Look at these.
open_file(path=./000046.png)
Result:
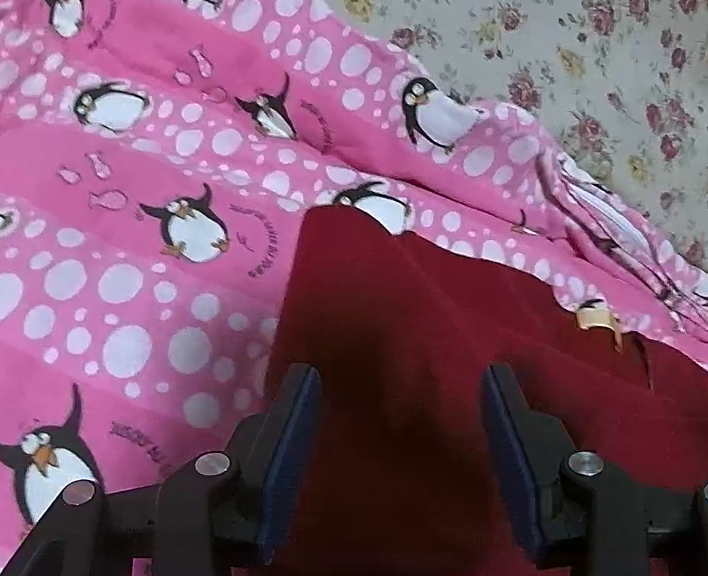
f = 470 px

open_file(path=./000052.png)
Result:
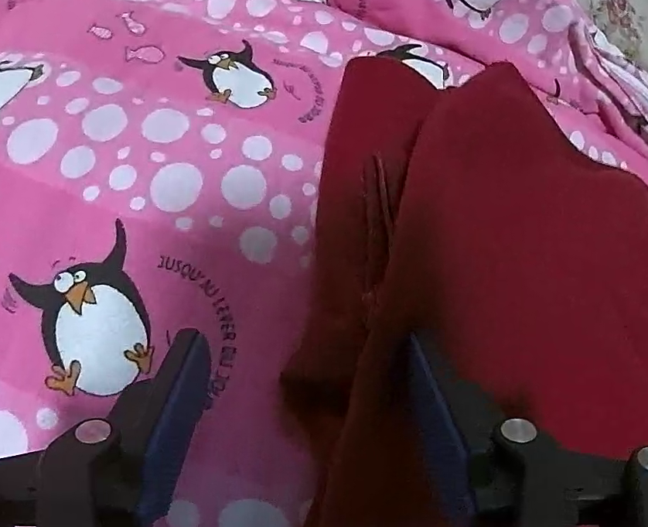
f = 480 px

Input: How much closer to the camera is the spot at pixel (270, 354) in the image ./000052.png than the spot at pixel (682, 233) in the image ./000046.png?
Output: 7.4 inches
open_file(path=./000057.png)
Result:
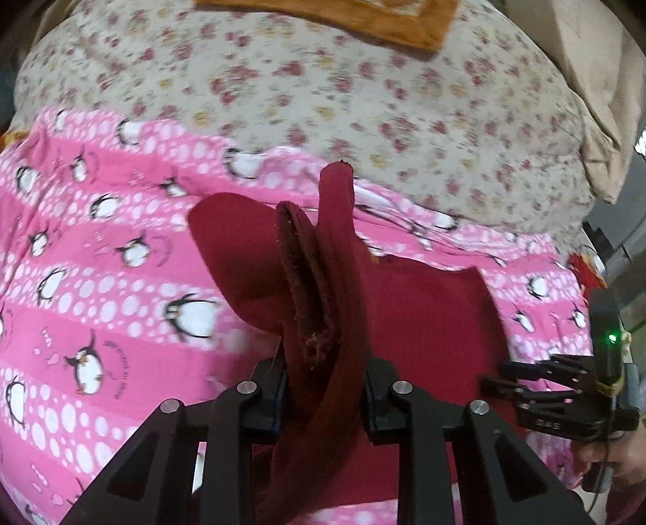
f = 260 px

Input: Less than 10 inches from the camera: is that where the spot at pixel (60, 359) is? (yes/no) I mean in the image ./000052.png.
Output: Yes
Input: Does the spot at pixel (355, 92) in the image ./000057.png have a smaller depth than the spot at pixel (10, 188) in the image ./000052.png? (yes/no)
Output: No
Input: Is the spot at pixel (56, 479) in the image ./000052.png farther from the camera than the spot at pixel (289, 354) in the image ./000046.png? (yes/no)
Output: No
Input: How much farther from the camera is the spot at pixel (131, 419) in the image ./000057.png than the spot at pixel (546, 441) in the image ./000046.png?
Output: 1.6 inches
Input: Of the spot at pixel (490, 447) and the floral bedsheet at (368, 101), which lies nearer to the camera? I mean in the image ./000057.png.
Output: The spot at pixel (490, 447)
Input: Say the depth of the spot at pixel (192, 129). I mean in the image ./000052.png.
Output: 7.3 inches
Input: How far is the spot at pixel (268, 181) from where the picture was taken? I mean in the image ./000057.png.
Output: 12.3 inches
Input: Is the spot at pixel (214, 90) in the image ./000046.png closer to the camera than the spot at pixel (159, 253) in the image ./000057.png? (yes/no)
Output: No
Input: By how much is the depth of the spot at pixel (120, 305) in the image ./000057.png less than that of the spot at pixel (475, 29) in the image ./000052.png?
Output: 3.5 inches
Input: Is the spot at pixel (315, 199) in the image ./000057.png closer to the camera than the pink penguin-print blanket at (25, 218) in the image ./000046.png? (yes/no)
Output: No
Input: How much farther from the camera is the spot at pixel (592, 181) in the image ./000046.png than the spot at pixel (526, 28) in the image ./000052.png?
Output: 1.6 inches
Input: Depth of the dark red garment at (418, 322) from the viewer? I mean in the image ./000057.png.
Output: 9.3 inches
